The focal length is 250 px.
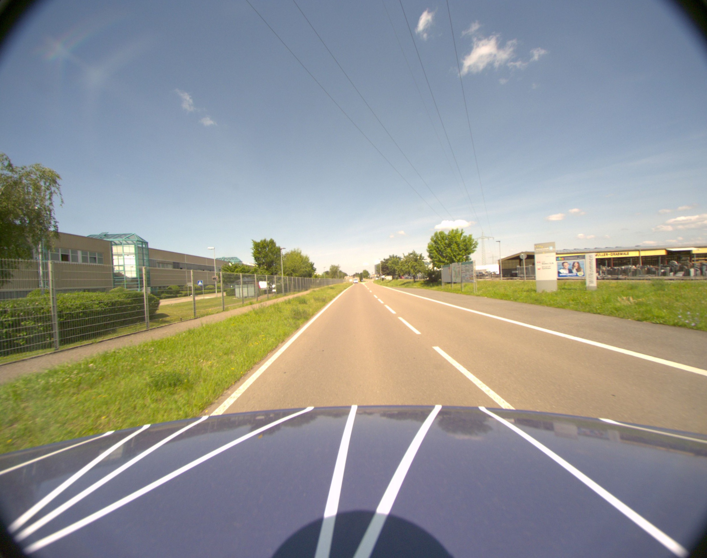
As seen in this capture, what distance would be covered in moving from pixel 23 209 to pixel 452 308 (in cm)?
2170

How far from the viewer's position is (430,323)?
29.6 ft

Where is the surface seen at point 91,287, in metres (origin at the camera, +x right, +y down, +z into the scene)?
(-6.98, 0.16, 6.58)

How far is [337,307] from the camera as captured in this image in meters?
14.9

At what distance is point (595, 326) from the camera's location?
7.45m

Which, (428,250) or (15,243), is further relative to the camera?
(428,250)

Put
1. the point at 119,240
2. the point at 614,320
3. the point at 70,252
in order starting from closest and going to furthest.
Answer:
1. the point at 614,320
2. the point at 70,252
3. the point at 119,240

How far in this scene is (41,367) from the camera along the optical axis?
516 centimetres

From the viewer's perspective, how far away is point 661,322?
738 centimetres

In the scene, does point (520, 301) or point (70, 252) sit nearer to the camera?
point (520, 301)

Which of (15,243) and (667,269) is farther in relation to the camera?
(667,269)

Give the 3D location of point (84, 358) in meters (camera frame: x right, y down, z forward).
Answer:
(-6.10, 1.74, 5.60)

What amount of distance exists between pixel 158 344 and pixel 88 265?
45.3 m

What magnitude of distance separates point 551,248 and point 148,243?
57335mm

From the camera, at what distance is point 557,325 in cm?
783

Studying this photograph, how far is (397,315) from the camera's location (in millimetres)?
11078

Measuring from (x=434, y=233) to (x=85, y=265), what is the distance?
50.0 m

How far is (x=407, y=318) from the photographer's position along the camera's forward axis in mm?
10167

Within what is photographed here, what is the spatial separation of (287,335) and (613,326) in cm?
976

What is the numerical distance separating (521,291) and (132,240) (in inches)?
2170

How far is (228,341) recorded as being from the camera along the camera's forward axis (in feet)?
21.8

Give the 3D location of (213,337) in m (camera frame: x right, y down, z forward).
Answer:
(-3.95, 1.55, 6.97)

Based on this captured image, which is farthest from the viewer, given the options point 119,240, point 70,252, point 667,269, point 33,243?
point 119,240
